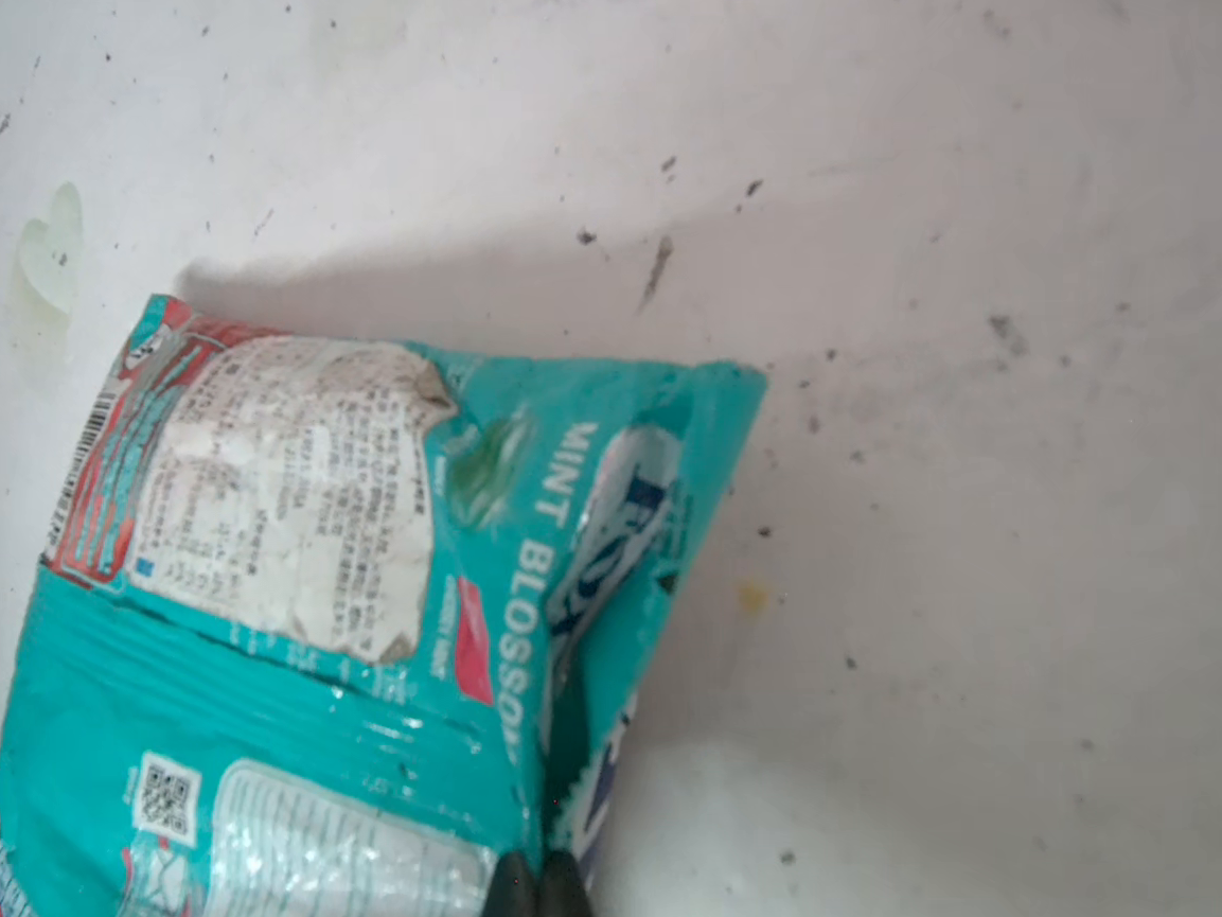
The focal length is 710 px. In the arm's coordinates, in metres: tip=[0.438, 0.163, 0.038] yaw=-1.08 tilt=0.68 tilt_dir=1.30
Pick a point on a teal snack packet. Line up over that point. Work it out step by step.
Teal snack packet: at (374, 543)
Where the gripper would land: (619, 806)
Error right in the picture: about -0.020 m
Error up in the picture: about 0.043 m
Picture right, in the arm's axes = (cos(yaw), sin(yaw)) = (cos(-1.08), sin(-1.08)) = (0.471, -0.882)
Picture up, in the arm's axes = (-sin(yaw), cos(yaw)) = (0.882, 0.471)
Move = error right * picture right + error up * picture up = -0.020 * (0.471, -0.882) + 0.043 * (0.882, 0.471) = (0.029, 0.038) m
Target = tip + move = (0.438, 0.163) + (0.029, 0.038) = (0.467, 0.201) m
Distance to move = sqrt(0.029^2 + 0.038^2) = 0.048 m
Lined up already (within 0.02 m)? 0.048 >= 0.02, so no
